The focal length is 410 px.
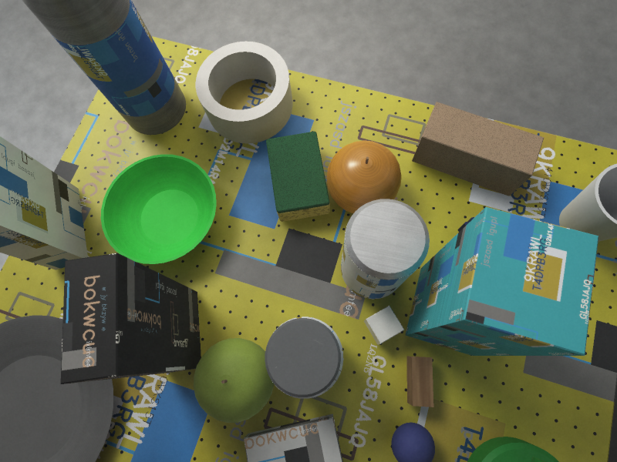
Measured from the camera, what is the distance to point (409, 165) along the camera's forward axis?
0.469m

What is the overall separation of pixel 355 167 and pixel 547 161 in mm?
234

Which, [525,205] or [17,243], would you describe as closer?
[17,243]

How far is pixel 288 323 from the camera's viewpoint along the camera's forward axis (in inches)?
12.58

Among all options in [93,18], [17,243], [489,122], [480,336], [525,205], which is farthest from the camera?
[525,205]

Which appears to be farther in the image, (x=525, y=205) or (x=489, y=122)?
(x=525, y=205)

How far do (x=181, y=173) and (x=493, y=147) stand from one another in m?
0.331

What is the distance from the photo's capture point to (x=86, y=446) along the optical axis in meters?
0.387

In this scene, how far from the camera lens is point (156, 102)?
448 mm

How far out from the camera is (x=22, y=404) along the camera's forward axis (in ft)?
1.341

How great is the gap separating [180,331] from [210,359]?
0.123 feet

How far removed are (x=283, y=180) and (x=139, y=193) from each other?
167mm

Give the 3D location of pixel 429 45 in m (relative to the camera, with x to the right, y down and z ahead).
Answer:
(0.448, -0.691, 1.524)

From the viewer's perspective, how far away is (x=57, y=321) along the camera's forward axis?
0.419m

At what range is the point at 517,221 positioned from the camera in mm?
250

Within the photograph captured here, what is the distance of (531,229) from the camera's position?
0.814 ft

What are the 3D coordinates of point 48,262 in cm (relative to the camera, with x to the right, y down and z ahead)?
(-26.9, 3.2, 42.7)

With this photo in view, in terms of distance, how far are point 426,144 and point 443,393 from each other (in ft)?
0.816

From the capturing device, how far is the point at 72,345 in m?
0.255

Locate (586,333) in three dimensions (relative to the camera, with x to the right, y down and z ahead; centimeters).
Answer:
(15.5, 5.7, 22.9)

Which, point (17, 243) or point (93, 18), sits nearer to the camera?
point (93, 18)

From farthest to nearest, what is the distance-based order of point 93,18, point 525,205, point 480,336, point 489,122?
1. point 525,205
2. point 489,122
3. point 93,18
4. point 480,336

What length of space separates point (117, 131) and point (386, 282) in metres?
0.377
